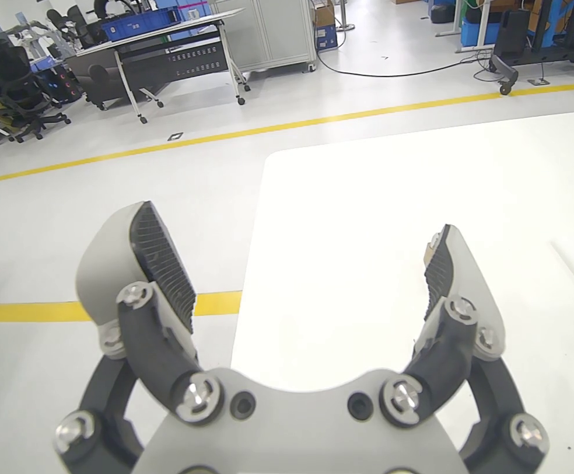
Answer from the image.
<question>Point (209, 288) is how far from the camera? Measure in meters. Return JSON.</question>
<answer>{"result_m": 1.235}</answer>
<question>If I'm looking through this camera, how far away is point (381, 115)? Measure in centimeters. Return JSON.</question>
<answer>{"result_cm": 189.9}</answer>
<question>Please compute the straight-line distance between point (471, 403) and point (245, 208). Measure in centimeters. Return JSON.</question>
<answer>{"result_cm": 139.3}</answer>
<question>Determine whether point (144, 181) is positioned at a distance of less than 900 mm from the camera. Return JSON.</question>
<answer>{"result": false}</answer>
